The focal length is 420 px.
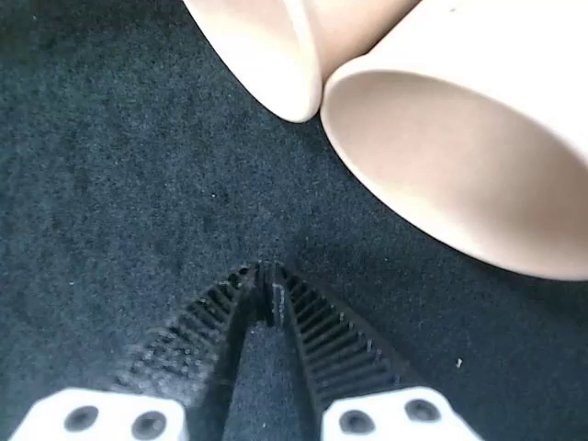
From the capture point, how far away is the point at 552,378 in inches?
5.46

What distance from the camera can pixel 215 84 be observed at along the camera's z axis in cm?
16.7

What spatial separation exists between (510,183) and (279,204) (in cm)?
7.7

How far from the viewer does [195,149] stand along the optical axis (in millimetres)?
166

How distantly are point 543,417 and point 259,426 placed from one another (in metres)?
0.098

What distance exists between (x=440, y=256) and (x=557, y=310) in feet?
0.135

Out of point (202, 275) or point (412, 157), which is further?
point (202, 275)

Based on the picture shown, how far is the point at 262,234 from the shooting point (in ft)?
0.519

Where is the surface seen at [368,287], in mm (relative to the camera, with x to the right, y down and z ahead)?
(29, 26, 150)

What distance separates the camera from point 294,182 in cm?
15.8

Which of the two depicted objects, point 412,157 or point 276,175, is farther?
point 276,175

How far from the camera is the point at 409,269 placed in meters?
0.149

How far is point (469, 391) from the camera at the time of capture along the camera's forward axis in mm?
142

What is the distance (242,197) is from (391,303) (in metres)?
0.068

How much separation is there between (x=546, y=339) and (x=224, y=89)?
5.78 inches

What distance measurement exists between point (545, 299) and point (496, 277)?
0.055 feet

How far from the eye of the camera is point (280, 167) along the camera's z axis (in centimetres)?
16.0

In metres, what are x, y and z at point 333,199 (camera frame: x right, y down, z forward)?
(0.017, -0.006, 0.156)

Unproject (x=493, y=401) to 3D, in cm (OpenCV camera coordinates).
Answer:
(6.9, 6.3, 14.0)

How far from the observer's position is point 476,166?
5.12 inches
